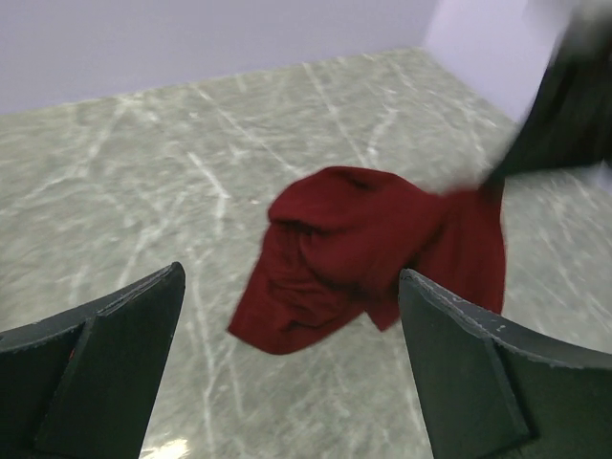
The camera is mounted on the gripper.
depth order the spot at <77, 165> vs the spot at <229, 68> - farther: the spot at <229, 68>
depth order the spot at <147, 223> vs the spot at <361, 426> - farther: the spot at <147, 223>
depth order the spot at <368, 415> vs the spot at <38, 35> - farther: the spot at <38, 35>
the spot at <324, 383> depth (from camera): 14.9 inches
